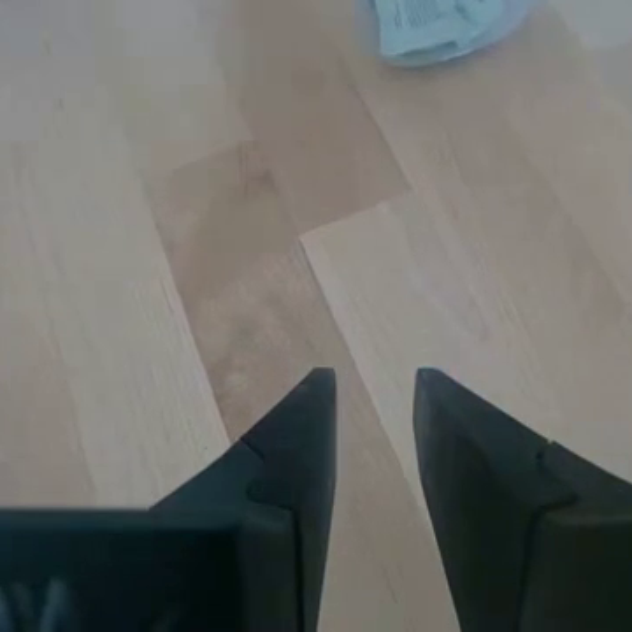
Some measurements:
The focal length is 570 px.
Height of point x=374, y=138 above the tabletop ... 0.0 centimetres.
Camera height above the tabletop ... 18.3 centimetres.
